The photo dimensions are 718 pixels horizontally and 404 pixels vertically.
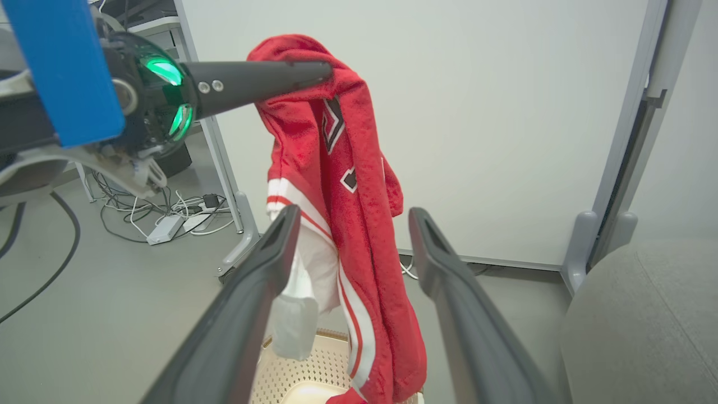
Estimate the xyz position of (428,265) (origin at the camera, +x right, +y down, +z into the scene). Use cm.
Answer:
(2.2, 2.0, 8.2)

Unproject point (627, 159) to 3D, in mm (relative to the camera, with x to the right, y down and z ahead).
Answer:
(553, -85, 532)

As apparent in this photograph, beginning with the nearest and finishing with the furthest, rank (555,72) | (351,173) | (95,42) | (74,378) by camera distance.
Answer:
(95,42) < (351,173) < (555,72) < (74,378)

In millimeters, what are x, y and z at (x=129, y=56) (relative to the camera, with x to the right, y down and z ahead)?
(-77, -49, 90)

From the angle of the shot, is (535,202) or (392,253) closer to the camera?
(392,253)

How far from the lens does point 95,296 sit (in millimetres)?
876

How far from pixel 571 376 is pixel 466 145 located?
0.46m

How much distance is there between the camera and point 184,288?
2.854 feet

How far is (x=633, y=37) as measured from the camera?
1.439ft

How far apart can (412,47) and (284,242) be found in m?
0.59

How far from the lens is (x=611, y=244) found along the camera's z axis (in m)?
0.61

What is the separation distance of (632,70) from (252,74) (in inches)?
26.14

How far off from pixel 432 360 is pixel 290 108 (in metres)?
0.63

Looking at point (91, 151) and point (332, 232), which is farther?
point (332, 232)

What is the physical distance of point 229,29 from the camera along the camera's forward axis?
652 mm

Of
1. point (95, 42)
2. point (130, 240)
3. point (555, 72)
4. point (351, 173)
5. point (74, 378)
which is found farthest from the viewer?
point (130, 240)

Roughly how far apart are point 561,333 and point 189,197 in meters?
1.73

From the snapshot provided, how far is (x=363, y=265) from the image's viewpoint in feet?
0.57

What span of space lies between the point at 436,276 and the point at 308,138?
0.335 ft

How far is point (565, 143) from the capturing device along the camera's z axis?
1.807 ft

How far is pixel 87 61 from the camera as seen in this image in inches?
2.82

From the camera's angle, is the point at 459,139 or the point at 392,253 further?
the point at 459,139

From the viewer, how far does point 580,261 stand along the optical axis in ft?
2.14
